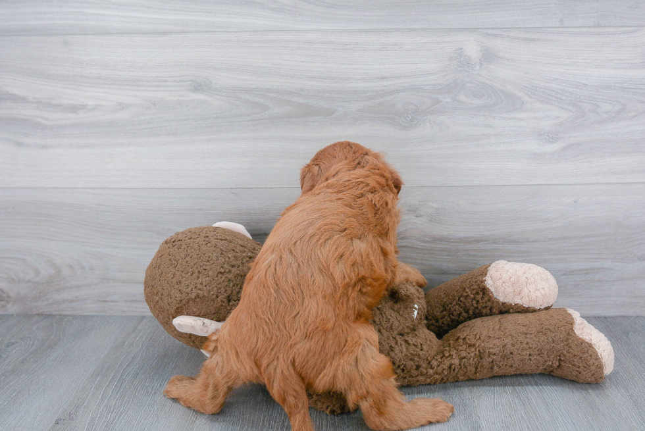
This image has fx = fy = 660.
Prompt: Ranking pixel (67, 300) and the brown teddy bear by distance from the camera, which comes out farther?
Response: Pixel (67, 300)

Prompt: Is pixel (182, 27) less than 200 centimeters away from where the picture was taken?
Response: Yes

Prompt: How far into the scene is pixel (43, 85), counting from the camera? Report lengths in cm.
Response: 82.2 centimeters

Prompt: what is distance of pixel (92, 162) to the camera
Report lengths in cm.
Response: 83.8 centimeters

